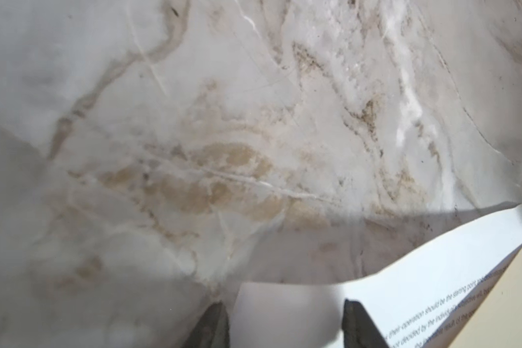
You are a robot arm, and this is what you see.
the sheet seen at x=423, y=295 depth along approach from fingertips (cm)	3.9
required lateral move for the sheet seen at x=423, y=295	right
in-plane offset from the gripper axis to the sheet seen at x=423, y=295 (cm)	right: 6.3, down: 3.7
